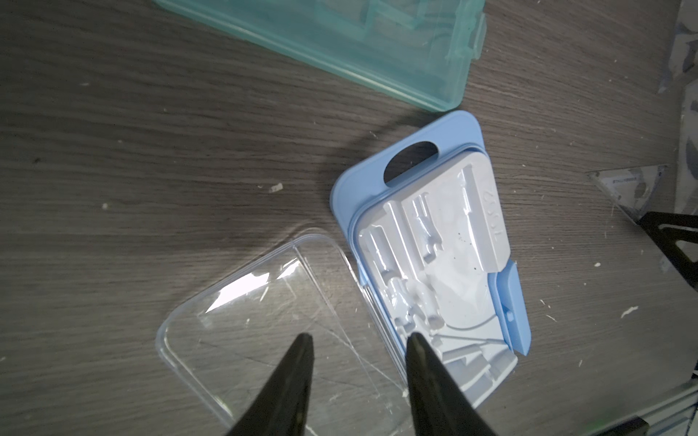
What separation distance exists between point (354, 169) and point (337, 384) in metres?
0.14

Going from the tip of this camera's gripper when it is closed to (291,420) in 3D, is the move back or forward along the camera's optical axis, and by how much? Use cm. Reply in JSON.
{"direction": "back", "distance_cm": 3.6}

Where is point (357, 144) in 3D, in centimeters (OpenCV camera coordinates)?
(0.3, -3.6, 14.1)

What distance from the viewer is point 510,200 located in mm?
191

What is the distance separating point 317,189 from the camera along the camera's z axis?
0.454 feet

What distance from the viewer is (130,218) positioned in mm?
112

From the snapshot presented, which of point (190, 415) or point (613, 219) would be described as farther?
point (613, 219)

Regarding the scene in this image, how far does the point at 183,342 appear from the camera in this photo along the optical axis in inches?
5.10

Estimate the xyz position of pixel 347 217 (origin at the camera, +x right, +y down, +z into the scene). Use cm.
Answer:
(-0.3, 0.3, 13.3)

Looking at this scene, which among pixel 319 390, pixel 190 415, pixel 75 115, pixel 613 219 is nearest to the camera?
pixel 75 115

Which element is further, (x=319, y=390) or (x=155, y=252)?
(x=319, y=390)

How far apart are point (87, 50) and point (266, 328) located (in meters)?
0.14

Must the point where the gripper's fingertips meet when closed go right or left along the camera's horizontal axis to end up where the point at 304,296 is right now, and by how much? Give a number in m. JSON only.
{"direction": "left", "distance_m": 0.029}

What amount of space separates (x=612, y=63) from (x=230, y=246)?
31.6 centimetres

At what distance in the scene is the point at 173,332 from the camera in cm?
12.7

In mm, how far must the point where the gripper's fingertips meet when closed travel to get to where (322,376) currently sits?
88

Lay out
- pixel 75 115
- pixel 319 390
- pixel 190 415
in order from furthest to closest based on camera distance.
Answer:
pixel 319 390 → pixel 190 415 → pixel 75 115

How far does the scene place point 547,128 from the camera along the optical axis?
0.622ft

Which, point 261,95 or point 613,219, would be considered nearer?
point 261,95

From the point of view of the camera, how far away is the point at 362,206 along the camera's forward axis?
13.3cm

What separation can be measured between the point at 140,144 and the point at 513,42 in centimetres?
22.3

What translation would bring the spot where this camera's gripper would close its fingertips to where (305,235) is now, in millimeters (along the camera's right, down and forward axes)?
(-27, -38, 46)

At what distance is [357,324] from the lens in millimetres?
164

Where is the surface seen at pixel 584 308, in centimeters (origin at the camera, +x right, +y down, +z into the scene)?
(24.8, 9.6, 26.0)

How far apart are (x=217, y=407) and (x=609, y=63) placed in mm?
370

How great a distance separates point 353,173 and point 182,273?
0.10 meters

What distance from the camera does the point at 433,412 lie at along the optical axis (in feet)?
0.23
